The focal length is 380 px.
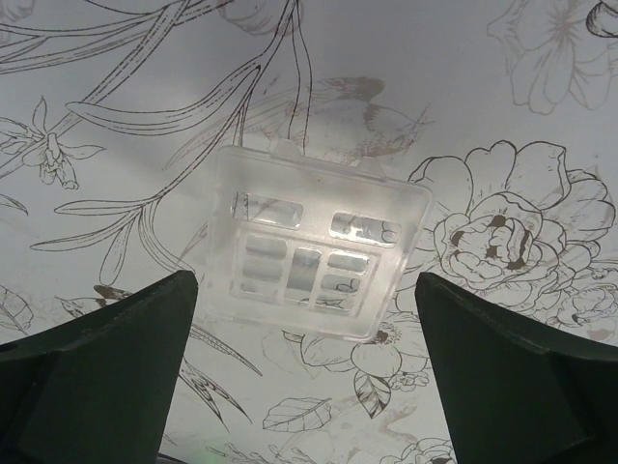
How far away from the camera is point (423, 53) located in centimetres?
13.6

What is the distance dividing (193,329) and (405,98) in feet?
0.543

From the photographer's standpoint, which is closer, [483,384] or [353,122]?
[483,384]

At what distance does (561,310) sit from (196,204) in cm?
19.7

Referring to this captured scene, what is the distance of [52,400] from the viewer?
0.222ft

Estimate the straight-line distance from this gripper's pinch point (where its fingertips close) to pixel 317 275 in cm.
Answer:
4.5

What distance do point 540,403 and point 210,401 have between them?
9.10 inches

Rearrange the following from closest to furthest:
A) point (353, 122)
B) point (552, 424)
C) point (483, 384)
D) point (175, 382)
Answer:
1. point (552, 424)
2. point (483, 384)
3. point (175, 382)
4. point (353, 122)

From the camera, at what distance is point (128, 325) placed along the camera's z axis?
0.096 metres

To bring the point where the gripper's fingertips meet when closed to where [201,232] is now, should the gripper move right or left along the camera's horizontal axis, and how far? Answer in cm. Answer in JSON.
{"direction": "left", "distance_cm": 4.6}

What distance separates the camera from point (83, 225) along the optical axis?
181mm

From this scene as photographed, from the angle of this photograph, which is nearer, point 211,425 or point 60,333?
point 60,333

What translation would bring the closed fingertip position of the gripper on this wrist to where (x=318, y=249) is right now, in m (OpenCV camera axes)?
(0.010, -0.010, 0.034)

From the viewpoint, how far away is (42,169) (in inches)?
6.51

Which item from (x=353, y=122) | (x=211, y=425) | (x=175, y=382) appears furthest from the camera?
(x=211, y=425)

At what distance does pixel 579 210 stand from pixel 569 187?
0.014 meters

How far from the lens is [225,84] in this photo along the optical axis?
144 mm

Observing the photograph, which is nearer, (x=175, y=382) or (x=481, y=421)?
(x=481, y=421)

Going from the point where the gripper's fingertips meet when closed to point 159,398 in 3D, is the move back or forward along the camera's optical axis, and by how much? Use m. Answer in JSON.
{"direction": "back", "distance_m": 0.035}

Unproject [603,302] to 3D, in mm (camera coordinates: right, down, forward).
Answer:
(155, 36, 197)

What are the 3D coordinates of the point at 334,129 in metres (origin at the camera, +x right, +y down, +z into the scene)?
(0.010, -0.042, 0.152)

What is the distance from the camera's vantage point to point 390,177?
0.163 m

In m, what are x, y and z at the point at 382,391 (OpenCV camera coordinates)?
(0.047, 0.102, 0.243)

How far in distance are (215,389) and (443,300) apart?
184 mm

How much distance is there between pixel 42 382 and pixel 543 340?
9.6 centimetres

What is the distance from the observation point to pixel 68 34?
0.446 feet

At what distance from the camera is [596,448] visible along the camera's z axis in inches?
2.39
